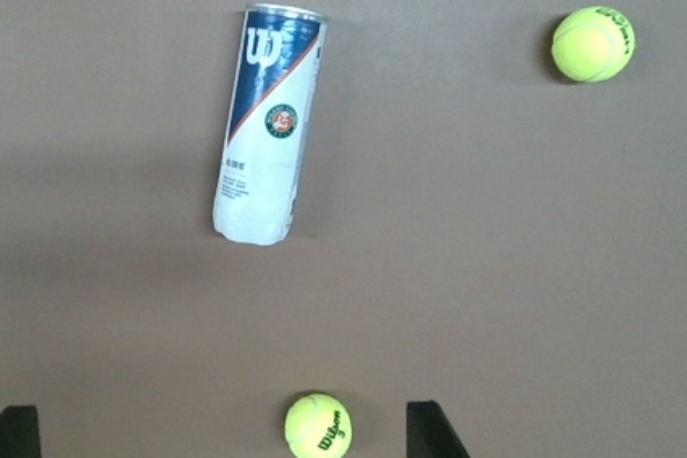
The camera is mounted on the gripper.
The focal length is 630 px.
What does the can at x=281, y=44 measure across? Answer in a sentence. -> I'd estimate 7.0 centimetres.
real length of the can at x=281, y=44? Answer in a sentence. -> My estimate is 20.8 centimetres.
Quick one: depth of the can at x=281, y=44? Answer in a sentence. -> It's roughly 53.0 centimetres from the lens.
